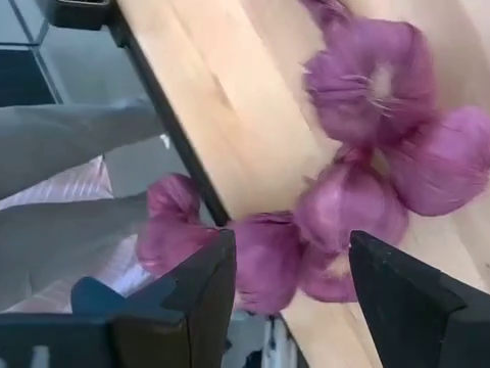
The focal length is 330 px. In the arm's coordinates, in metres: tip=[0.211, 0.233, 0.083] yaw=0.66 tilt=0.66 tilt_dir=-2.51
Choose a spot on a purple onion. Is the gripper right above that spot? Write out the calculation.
Purple onion: at (351, 204)
Going straight down, the gripper lands at: (331, 218)
Error right in the image ≈ 0.006 m
Error up in the image ≈ 0.006 m
Image right, in the arm's axes = (cos(yaw), sin(yaw)) = (cos(0.66), sin(0.66)) = (0.790, 0.613)
Image up, in the arm's axes = (-sin(yaw), cos(yaw)) = (-0.613, 0.790)
Move = error right * image right + error up * image up = 0.006 * (0.790, 0.613) + 0.006 * (-0.613, 0.790) = (0.001, 0.008) m
Goal = tip + move = (0.211, 0.233) + (0.001, 0.008) = (0.212, 0.241) m
Distance to move = sqrt(0.001^2 + 0.008^2) = 0.008 m
Lined up (within 0.02 m)? 0.008 < 0.02, so yes
